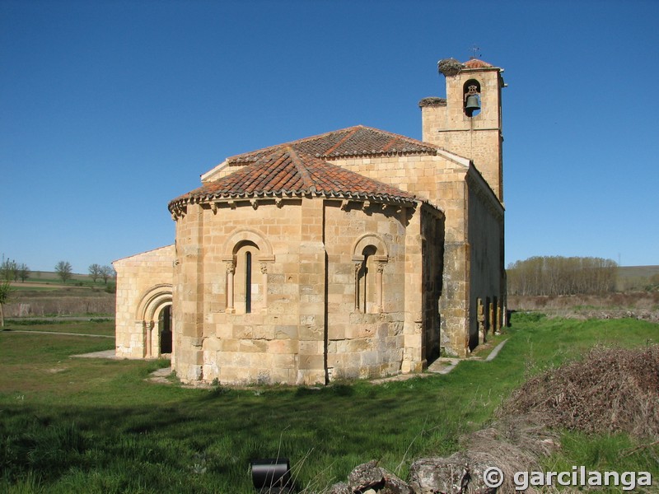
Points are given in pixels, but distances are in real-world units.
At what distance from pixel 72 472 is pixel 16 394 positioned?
26.0 feet

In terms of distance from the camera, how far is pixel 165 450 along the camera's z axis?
5121mm

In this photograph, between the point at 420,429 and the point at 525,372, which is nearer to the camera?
the point at 420,429

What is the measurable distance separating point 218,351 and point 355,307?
117 inches

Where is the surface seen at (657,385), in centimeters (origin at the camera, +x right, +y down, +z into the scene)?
(386, 163, 633)

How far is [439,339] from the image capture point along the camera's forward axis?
586 inches

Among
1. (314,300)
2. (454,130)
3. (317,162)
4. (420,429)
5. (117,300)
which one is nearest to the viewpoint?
(420,429)

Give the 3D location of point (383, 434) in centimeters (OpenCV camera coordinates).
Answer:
(62, 215, 618)

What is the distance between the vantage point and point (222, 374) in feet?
36.3

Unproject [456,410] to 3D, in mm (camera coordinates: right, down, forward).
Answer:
(1823, 2342, 7711)

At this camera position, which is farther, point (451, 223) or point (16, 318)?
point (16, 318)

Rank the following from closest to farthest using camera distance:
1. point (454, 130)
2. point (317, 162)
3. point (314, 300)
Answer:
point (314, 300) < point (317, 162) < point (454, 130)

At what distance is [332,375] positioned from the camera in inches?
427

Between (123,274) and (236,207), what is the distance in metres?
8.75

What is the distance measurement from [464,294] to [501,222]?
11485 millimetres

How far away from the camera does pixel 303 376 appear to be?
34.6 feet

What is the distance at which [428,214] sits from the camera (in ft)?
43.4

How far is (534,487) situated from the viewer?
477 centimetres

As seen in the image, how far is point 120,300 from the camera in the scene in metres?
18.1

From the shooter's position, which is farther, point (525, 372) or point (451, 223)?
point (451, 223)

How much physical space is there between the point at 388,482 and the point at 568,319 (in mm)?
23789

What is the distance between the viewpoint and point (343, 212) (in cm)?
1113

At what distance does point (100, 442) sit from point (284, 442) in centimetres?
178
